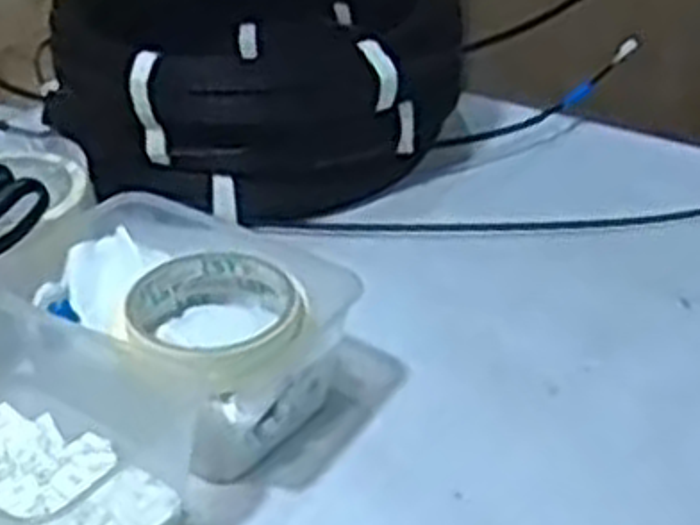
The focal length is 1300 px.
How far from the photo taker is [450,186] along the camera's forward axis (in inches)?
35.60

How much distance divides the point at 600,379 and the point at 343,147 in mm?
225

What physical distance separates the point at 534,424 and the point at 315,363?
112mm

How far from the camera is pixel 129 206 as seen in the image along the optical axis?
748 millimetres

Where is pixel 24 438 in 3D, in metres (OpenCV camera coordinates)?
(-0.162, 0.088, 0.638)

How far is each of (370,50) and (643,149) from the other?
21.8cm

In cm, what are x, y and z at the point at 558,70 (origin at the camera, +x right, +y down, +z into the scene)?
(25.0, -23.3, 160.0)

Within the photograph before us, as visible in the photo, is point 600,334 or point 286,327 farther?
point 600,334

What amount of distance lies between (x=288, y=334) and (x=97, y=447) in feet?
0.353

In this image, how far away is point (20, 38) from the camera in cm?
111.2

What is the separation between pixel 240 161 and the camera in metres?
0.818

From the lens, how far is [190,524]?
61.6 cm

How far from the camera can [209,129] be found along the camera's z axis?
80.6cm

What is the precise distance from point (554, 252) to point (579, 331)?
0.096 meters

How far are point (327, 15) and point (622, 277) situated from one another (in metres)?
0.347

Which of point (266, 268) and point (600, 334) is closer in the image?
point (266, 268)

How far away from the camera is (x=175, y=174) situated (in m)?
0.814

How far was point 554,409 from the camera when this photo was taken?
2.206 feet

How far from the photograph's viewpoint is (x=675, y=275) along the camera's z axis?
2.527 ft

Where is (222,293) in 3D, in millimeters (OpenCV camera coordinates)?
(-67, 17, 682)
